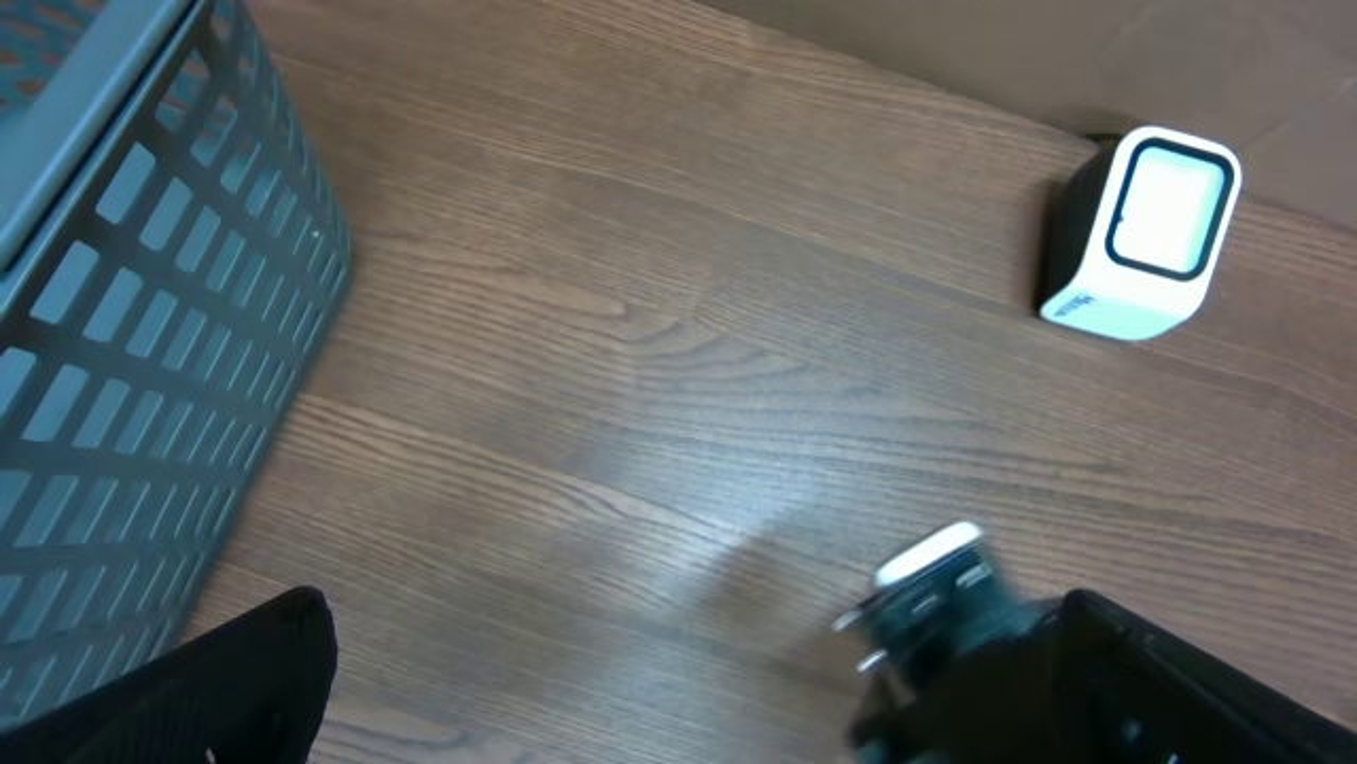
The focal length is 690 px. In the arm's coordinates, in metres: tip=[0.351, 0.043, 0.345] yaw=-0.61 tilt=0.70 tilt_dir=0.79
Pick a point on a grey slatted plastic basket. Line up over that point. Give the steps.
Grey slatted plastic basket: at (177, 276)
Where the gripper would land: (601, 567)
Gap right in the image: about -0.170 m
Gap up in the image: about 0.111 m
Image right, in the arm's axes = (cos(yaw), sin(yaw)) = (cos(-0.61), sin(-0.61)) = (0.820, -0.573)
Image up, in the arm's axes = (-sin(yaw), cos(yaw)) = (0.573, 0.820)
Move = gap right * image right + gap up * image up = -0.170 * (0.820, -0.573) + 0.111 * (0.573, 0.820) = (-0.076, 0.188) m
Goal = tip + move = (0.351, 0.043) + (-0.076, 0.188) = (0.275, 0.231) m
Distance to move = sqrt((-0.076)^2 + 0.188^2) = 0.203 m
Lined up before the move (within 0.02 m)? 0.203 >= 0.02, so no
